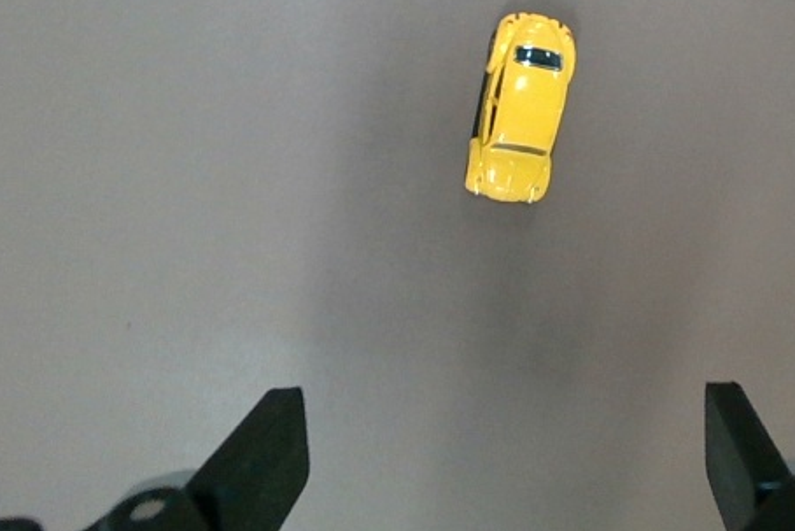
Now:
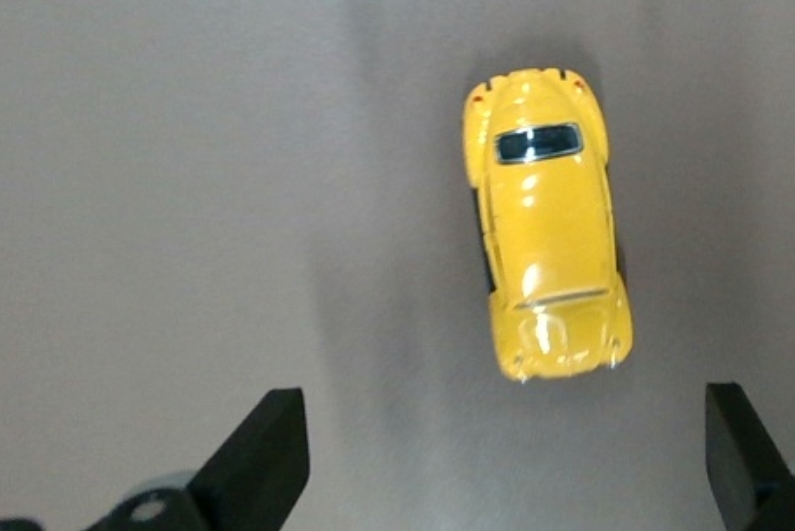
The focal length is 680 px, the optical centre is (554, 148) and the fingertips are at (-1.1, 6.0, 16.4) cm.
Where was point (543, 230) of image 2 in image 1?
[522, 108]
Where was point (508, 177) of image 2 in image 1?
[515, 71]
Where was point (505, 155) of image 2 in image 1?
[518, 57]
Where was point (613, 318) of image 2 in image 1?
[539, 175]
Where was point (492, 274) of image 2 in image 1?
[480, 125]
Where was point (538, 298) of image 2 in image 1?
[506, 145]
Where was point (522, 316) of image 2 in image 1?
[493, 154]
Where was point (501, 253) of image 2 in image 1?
[496, 112]
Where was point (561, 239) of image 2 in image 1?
[529, 117]
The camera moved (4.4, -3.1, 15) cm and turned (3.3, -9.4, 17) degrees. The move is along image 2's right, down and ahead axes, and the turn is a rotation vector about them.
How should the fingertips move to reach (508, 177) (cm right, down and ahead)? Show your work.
In image 1: (515, 71)
Lens distortion: small
Corrected for the turn = (515, 71) rotated by (-3.3, 9.4, -17) degrees = (610, 108)
Shift in x = 610 - 508 = 102 px
Pixels from centre = 610 - 554 = 56 px
Depth = (focal length × move right - pixels from centre × move ahead) / shift = (680 × 4.4 - 56 × 15) / 102 = (2992 - 840) / 102 = 2152 / 102 = 21.1 cm
Right of the camera = (x - centre x) × depth / focal length = (508 - 554) × 21.1 / 680 = -1.4 cm
Down from the camera = (y - centre y) × depth / focal length = (177 - 148) × 21.1 / 680 = 0.9 cm
From the fingertips = (right, down, depth) - fingertips = (-1.4, 0.9, 21.1) - (-1.1, 6.0, 16.4) = (-0.3, -5.1, 4.7) cm
Is that point where the fingertips would close? no
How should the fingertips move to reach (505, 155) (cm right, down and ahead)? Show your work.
In image 1: (518, 57)
Lens distortion: small
Corrected for the turn = (518, 57) rotated by (-3.3, 9.4, -17) degrees = (609, 94)
Shift in x = 609 - 505 = 104 px
Pixels from centre = 609 - 554 = 55 px
Depth = (focal length × move right - pixels from centre × move ahead) / shift = (680 × 4.4 - 55 × 15) / 104 = (2992 - 825) / 104 = 2167 / 104 = 20.8 cm
Right of the camera = (x - centre x) × depth / focal length = (505 - 554) × 20.8 / 680 = -1.5 cm
Down from the camera = (y - centre y) × depth / focal length = (155 - 148) × 20.8 / 680 = 0.2 cm
From the fingertips = (right, down, depth) - fingertips = (-1.5, 0.2, 20.8) - (-1.1, 6.0, 16.4) = (-0.4, -5.8, 4.4) cm
Is that point where the fingertips would close? no
